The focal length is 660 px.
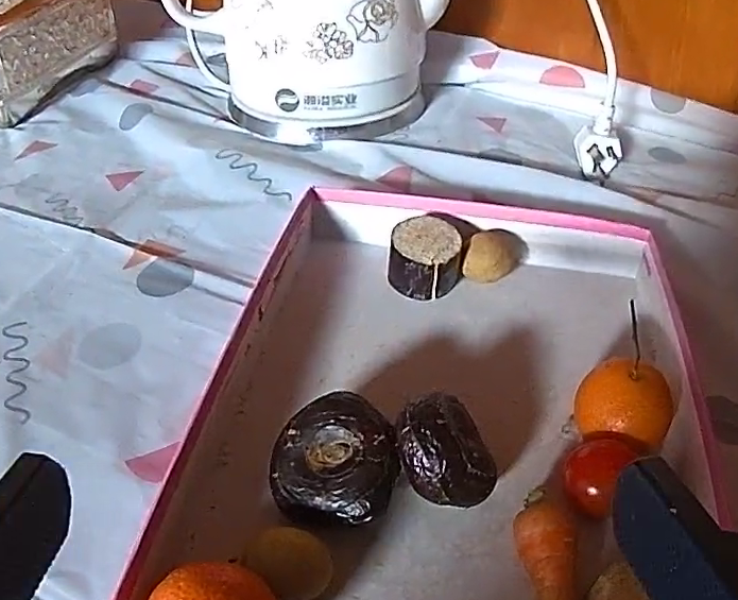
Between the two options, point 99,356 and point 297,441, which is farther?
point 99,356

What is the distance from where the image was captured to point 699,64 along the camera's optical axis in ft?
1.56

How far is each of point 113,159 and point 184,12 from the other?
131 mm

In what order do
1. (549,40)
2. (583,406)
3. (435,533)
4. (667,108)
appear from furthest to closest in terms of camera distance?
(549,40), (667,108), (583,406), (435,533)

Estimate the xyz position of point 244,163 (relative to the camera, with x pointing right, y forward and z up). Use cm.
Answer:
(-7.8, 39.9, 8.6)

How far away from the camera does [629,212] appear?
372mm

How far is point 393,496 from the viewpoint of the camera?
23.2 cm

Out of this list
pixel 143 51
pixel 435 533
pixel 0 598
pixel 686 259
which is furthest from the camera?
pixel 143 51

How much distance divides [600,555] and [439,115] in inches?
14.14

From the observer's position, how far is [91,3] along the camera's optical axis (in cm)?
51.6

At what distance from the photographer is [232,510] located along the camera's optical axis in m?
0.22

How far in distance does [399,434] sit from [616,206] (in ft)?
0.78

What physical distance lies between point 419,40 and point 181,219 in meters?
0.22

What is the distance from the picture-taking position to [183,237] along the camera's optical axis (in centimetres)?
35.4

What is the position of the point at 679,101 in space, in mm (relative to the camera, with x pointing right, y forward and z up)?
(253, 469, 157)

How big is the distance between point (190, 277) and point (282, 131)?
0.545ft

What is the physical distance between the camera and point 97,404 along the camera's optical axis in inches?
10.25

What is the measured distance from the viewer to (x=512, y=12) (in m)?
0.51

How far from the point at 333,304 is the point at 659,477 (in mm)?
225

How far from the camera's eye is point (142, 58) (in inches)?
22.40

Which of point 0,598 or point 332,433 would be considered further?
point 332,433

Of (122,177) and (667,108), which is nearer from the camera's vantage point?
(122,177)

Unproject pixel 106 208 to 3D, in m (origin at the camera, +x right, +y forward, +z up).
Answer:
(-0.161, 0.377, 0.055)
